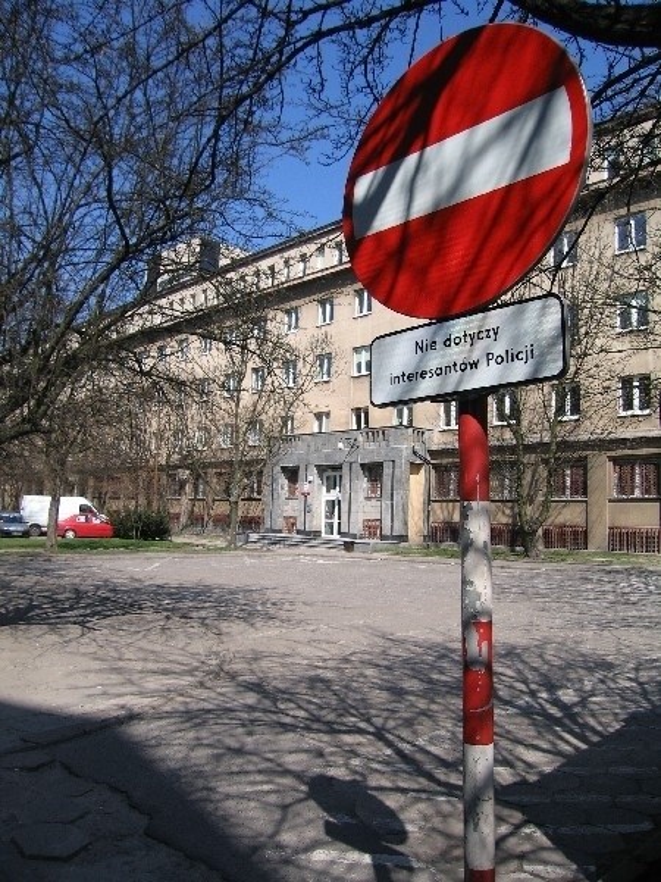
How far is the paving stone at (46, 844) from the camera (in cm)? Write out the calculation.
Opposite edges: (12, 840), (90, 842)
True span: about 37.9 cm
Apparent span = sqrt((90 - 12)^2 + (842 - 840)^2) = 78 px
Focal length: about 840 px
Distance = focal length * true span / apparent span = 840 * 37.9 / 78 = 408.2 cm
